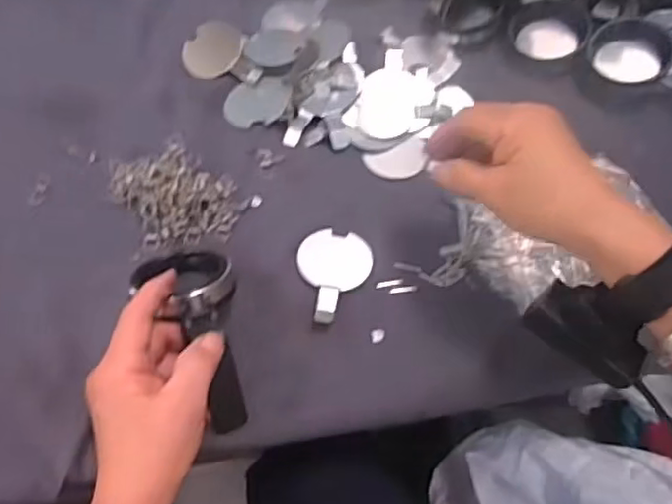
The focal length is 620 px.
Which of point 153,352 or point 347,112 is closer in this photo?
point 153,352

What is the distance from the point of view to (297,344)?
43.5cm

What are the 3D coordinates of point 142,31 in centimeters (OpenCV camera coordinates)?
(-18.6, -21.1, 60.7)

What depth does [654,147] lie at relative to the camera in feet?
1.913

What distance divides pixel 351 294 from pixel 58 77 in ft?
1.069

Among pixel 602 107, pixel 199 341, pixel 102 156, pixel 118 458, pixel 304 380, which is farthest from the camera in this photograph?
pixel 602 107

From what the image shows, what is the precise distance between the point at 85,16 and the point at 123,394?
16.74 inches

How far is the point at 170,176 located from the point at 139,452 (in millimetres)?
218

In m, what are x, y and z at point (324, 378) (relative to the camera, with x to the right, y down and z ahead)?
(-0.008, 0.087, 0.422)

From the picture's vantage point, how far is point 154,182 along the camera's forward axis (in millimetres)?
464

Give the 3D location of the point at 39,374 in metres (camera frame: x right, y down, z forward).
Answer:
(-0.198, 0.082, 0.406)

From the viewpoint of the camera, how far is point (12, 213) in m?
0.477

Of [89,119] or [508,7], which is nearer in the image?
[89,119]

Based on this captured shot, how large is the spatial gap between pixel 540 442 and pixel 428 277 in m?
0.199

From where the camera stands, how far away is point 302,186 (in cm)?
50.9

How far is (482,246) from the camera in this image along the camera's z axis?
1.575 feet

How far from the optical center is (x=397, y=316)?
45.6 centimetres

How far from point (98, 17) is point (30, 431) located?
40.8 cm

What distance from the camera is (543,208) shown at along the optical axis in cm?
35.9

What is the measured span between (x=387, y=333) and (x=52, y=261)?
0.833 feet

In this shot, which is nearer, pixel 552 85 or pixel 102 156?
pixel 102 156

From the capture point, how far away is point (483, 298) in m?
0.456

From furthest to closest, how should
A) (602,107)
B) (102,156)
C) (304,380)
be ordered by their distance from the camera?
(602,107) > (102,156) > (304,380)
